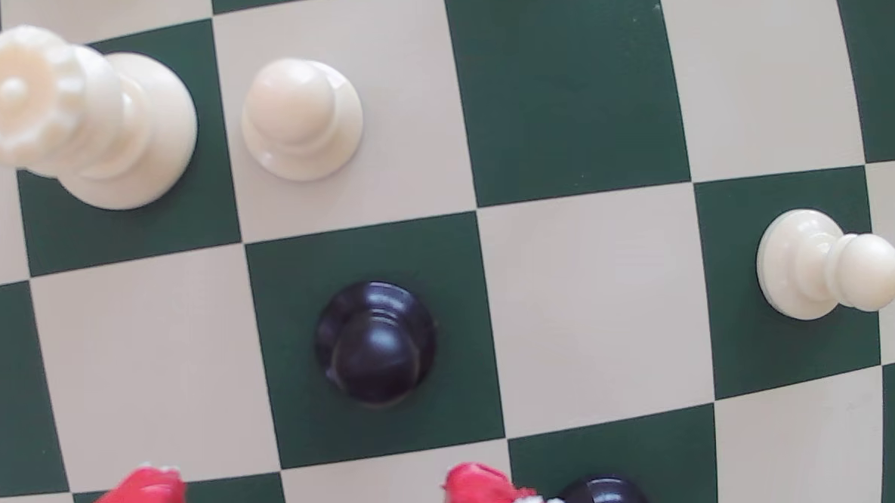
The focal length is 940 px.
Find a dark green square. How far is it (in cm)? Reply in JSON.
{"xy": [560, 35], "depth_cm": 14.4}
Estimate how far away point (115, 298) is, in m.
0.15
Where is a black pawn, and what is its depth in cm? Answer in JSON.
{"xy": [378, 324], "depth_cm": 13.6}
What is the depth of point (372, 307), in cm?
14.0
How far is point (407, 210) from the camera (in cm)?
14.7
